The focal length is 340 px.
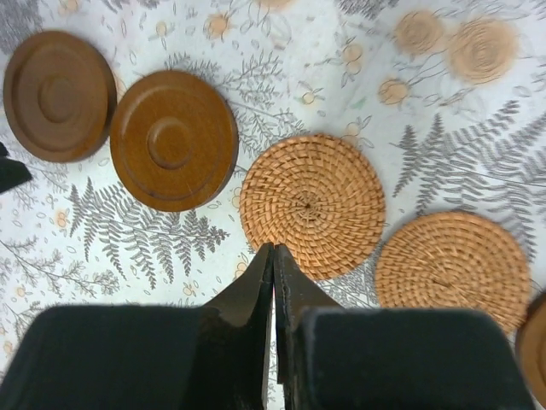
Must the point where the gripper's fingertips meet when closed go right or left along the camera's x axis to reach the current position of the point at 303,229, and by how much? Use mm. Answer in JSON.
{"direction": "right", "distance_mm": 21}

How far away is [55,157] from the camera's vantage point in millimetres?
286

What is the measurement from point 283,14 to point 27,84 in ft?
0.752

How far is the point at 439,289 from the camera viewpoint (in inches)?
8.94

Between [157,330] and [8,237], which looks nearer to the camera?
[157,330]

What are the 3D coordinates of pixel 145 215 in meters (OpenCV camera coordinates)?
(-0.112, 0.006, 0.285)

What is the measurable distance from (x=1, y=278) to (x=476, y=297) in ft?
1.412

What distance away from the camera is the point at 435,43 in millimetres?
215

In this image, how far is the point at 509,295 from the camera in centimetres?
21.6

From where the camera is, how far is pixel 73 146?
0.921 ft

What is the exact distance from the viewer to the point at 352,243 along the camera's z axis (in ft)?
0.780

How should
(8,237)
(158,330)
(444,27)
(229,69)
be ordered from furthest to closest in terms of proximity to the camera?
(8,237)
(229,69)
(444,27)
(158,330)

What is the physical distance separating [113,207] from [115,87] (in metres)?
0.102

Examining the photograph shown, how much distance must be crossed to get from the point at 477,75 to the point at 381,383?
0.784ft

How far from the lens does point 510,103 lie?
8.20 inches

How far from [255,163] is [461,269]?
0.160 meters

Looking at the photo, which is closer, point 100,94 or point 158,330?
point 158,330

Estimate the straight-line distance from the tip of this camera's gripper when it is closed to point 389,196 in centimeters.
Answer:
11.9

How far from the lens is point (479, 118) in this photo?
21.4 cm

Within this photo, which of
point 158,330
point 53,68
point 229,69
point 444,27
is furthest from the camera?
point 53,68

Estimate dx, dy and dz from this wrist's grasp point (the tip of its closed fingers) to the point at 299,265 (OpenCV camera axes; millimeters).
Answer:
(18, 23, 100)

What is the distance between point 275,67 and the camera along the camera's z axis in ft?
0.795

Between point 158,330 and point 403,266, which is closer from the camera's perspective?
point 158,330

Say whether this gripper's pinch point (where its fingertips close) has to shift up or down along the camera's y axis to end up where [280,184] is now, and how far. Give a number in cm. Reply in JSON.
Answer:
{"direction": "up", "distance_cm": 3.7}

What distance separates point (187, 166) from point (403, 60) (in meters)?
0.172

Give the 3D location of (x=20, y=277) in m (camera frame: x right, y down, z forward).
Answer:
(-0.256, 0.068, 0.330)

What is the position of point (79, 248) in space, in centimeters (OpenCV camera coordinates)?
(-18.2, 3.7, 30.7)
